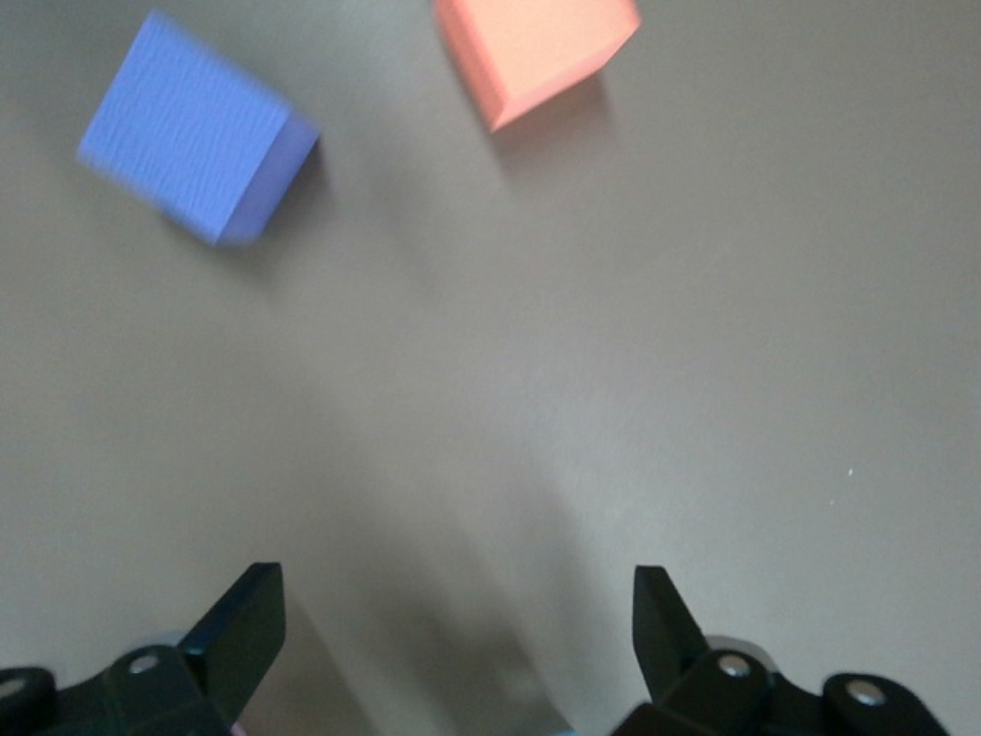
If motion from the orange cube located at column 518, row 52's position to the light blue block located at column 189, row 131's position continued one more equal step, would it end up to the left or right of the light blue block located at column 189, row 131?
left
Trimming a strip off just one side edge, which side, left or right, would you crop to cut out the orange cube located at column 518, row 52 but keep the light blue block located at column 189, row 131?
right
